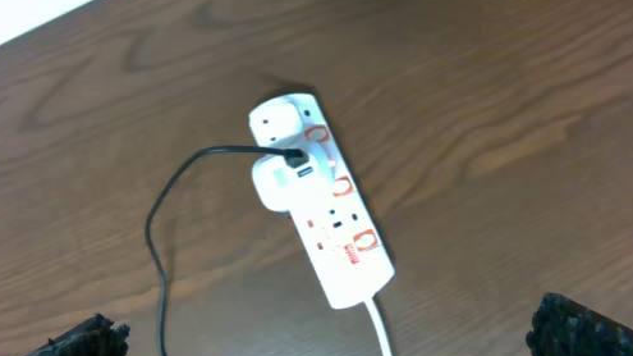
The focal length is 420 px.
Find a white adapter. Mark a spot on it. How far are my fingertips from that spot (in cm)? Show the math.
Where the fingertips would meet: pixel (310, 344), depth ~ 9.5 cm
White adapter: pixel (307, 187), depth ~ 36.0 cm
Ahead = object depth - fingertip depth = 36.0 - 9.5 = 26.5 cm
Right of the fingertips ~ -0.3 cm
Down from the fingertips ~ -3.8 cm
Total distance = sqrt(ahead**2 + right**2 + down**2) = sqrt(26.5**2 + (-0.3)**2 + (-3.8)**2) = 26.8 cm
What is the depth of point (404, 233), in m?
0.400
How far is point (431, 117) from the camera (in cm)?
41.1
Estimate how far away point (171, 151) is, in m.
0.439
